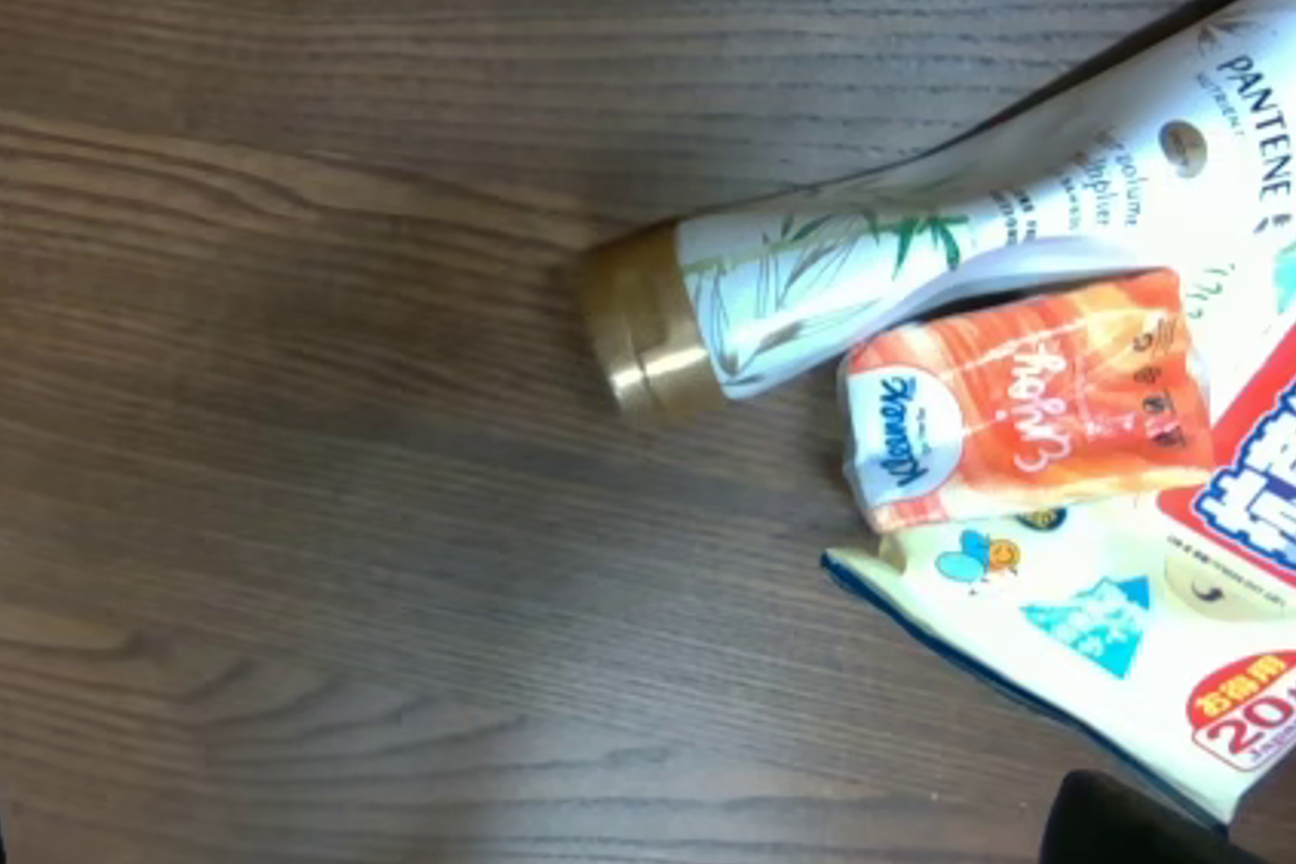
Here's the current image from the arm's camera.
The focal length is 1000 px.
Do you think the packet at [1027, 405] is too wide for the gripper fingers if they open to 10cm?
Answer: No
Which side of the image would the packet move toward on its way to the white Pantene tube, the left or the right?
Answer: Right
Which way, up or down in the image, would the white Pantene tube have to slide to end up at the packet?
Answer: Down
